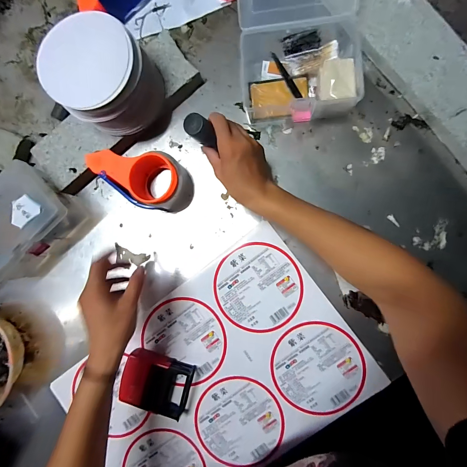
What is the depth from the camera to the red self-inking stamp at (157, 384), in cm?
45.8
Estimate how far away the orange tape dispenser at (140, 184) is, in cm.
46.5
